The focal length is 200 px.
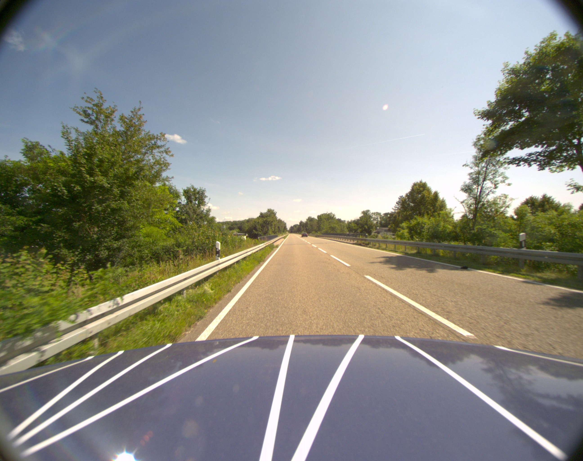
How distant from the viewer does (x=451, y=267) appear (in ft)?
27.9

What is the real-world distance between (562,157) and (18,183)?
106 ft

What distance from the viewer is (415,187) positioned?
3185cm

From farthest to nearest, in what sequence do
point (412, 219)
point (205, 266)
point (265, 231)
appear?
point (265, 231) > point (412, 219) > point (205, 266)

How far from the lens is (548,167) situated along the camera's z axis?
1023cm

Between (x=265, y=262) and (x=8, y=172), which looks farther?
(x=8, y=172)

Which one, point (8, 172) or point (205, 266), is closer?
point (205, 266)

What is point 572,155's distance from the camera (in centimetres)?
988

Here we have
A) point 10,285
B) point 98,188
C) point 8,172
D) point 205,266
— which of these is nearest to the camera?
point 10,285

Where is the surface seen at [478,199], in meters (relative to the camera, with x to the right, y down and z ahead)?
(16.45, -2.97, 18.07)

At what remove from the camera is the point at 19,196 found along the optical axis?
1402 cm

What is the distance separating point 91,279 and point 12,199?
28.7 ft

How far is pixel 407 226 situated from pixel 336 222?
4247cm

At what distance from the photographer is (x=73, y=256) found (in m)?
7.04

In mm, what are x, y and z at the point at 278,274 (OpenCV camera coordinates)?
(-580, 1674, 8231)

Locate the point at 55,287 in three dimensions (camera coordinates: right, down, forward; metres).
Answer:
(-5.50, 1.28, 4.76)

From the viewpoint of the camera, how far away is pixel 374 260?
11.4m

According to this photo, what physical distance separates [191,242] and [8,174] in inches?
442

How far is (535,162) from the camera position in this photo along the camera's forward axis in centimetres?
1015

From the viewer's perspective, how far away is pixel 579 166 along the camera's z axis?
9688mm

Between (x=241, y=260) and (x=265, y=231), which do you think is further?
(x=265, y=231)

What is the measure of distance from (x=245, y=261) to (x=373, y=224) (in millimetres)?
47456

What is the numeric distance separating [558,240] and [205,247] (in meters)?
23.4
